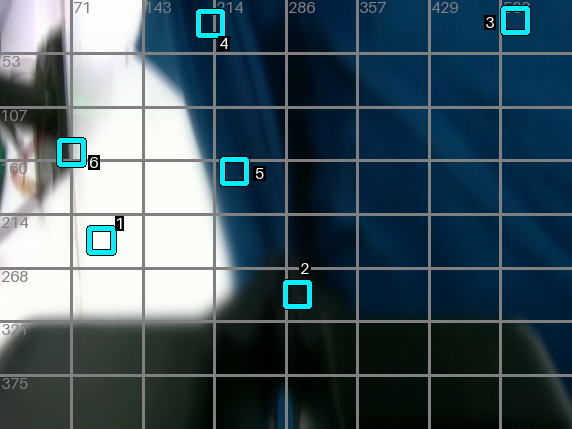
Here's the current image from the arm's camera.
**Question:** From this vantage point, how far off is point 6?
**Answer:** 40.3 centimeters

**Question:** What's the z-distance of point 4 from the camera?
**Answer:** 17.1 centimeters

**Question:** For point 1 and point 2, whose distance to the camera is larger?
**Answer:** point 1

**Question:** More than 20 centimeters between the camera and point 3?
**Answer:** no

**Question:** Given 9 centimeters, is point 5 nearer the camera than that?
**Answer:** no

